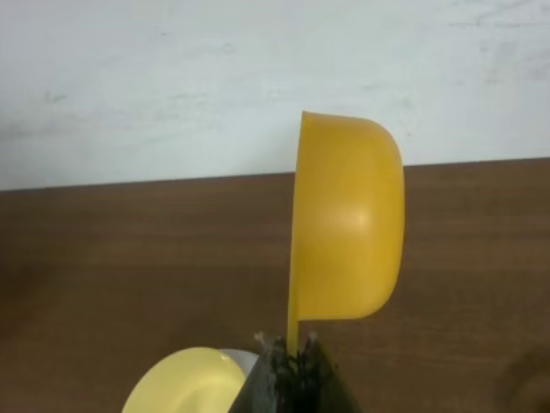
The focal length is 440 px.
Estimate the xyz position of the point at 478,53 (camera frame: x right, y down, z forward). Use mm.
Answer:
(197, -148, 410)

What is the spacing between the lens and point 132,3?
0.464 m

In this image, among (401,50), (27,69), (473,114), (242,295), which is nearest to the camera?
(401,50)

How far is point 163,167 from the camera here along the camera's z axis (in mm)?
675

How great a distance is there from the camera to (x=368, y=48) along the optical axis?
43.6 cm

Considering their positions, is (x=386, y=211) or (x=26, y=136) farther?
(x=26, y=136)

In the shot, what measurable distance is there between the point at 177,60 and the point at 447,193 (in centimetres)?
34.8

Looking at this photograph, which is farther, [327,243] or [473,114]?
[473,114]

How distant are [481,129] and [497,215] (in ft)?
0.320

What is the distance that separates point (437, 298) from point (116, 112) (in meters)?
0.465

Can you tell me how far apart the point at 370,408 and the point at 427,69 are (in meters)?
0.330

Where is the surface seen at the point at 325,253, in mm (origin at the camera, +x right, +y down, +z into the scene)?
(12, 11, 102)

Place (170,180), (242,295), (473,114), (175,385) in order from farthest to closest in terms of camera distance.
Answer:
(170,180) > (242,295) > (473,114) > (175,385)

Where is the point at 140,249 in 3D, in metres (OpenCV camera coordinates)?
(-0.183, 0.059, 0.619)

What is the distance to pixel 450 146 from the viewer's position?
1.665 ft

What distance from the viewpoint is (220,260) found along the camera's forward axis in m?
0.559

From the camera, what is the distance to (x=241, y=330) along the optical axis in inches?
19.10

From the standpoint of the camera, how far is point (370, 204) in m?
0.101

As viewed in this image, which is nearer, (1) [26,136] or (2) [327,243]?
(2) [327,243]

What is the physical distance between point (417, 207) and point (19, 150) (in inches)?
24.53

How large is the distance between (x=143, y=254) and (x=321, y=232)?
21.54 inches

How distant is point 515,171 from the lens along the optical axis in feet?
1.607

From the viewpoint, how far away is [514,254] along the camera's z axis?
43.0 cm
